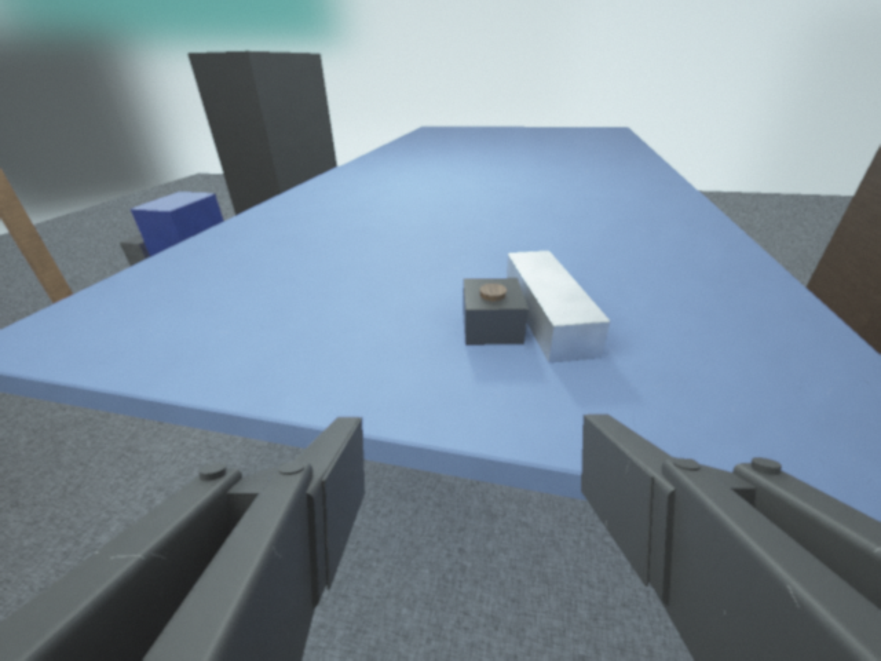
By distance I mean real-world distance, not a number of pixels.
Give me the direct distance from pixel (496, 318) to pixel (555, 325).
2 in
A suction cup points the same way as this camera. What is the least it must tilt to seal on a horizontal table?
57°
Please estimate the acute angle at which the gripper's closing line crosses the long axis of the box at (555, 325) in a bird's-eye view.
84°
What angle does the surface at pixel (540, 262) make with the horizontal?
0°
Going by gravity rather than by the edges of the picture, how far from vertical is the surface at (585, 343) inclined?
0°
